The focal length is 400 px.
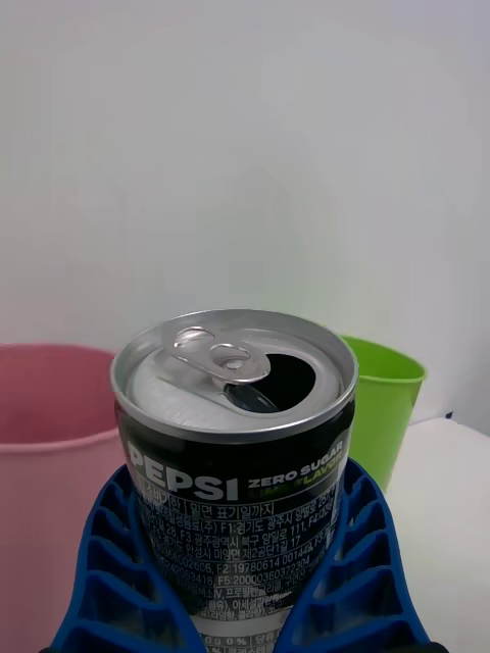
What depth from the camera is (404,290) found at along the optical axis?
651 millimetres

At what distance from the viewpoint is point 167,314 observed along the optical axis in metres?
0.427

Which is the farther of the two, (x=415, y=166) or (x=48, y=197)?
(x=415, y=166)

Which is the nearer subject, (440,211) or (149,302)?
(149,302)

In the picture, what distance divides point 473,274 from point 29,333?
0.750 meters

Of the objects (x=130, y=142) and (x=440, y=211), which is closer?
(x=130, y=142)

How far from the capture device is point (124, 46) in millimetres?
335

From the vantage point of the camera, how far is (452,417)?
904 mm

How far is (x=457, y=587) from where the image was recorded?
44.4cm

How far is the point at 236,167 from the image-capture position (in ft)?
1.383

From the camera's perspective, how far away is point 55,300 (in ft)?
1.184

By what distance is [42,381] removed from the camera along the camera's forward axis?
1.130ft

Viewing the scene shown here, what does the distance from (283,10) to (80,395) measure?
0.429 m

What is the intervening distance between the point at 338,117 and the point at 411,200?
0.189m

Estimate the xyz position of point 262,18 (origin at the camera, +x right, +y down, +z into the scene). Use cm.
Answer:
(1.9, -30.9, 39.6)

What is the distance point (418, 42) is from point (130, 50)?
1.269 feet

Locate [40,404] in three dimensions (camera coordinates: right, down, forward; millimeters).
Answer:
(-177, 66, 347)

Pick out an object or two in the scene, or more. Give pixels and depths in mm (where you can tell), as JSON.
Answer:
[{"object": "can", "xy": [240, 449]}, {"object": "pink bin", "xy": [46, 449], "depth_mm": 209}]
